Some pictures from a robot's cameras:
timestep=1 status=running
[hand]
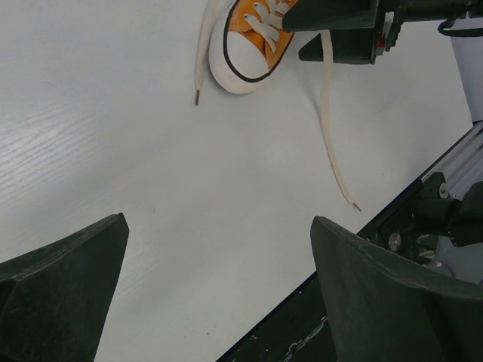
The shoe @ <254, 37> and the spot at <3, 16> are 236 mm apart.
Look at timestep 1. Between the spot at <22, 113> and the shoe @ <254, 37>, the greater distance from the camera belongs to the shoe @ <254, 37>.
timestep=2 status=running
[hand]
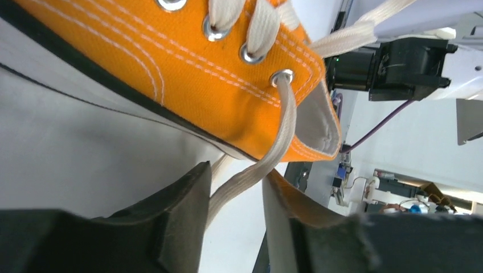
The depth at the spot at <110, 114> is 99 mm.
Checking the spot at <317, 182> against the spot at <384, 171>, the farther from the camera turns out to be the spot at <384, 171>.
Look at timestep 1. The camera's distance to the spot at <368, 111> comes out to 517 mm.
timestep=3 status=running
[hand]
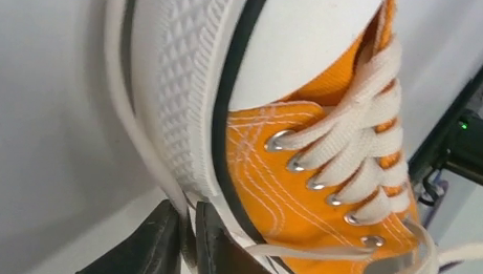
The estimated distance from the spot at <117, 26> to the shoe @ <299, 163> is 70 mm.
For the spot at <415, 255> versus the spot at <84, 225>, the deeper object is the spot at <415, 255>.
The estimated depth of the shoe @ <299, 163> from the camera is 147 mm.
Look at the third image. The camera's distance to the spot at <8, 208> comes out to 114 mm.
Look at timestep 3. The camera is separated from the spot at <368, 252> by 193 mm.
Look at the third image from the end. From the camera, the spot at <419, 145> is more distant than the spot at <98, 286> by 472 mm.
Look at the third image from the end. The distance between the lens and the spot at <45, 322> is 83 mm.
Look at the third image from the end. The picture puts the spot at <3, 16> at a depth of 273 mm.
